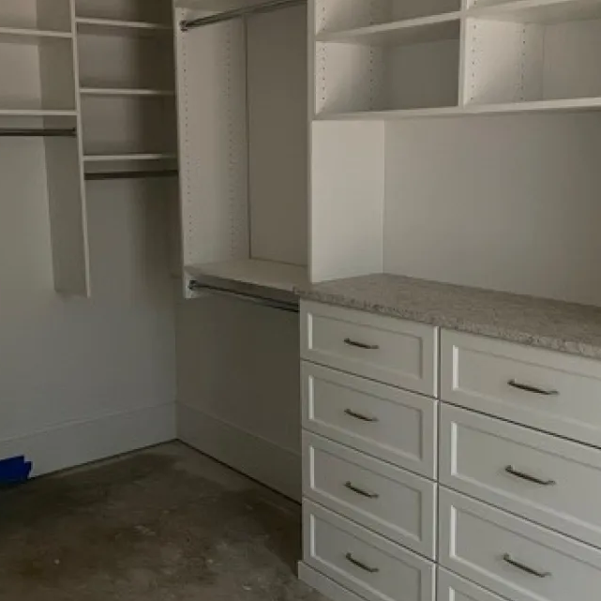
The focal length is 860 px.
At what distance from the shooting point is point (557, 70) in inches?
100.0

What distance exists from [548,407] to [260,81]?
202 cm

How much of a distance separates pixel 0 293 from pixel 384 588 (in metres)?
2.18

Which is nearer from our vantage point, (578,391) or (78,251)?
(578,391)

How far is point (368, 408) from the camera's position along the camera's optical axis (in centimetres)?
273

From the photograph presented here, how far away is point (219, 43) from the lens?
360 cm

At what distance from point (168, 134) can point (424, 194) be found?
1669 mm

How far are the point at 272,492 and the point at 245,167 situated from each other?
4.77 feet

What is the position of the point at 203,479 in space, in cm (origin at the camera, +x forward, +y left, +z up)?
(402, 45, -84)

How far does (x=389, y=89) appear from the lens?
9.99 feet

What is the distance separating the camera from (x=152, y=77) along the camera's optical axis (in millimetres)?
4126

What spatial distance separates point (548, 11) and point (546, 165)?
1.60 feet

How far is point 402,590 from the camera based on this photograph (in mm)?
2719

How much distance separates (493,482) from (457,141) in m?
1.14

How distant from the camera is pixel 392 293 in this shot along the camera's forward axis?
2.78 meters

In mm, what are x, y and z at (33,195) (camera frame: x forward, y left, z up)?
(3870, 1222, 481)

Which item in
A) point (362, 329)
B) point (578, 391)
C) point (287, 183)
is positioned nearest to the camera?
point (578, 391)

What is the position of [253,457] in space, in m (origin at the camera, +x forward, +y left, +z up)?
(4.01, 0.22, -0.73)

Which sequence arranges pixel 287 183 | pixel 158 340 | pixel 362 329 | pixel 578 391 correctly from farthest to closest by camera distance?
1. pixel 158 340
2. pixel 287 183
3. pixel 362 329
4. pixel 578 391

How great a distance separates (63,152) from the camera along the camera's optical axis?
3747 millimetres

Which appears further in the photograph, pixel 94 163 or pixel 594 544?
pixel 94 163

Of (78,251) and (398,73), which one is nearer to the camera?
(398,73)

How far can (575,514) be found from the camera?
7.20 ft
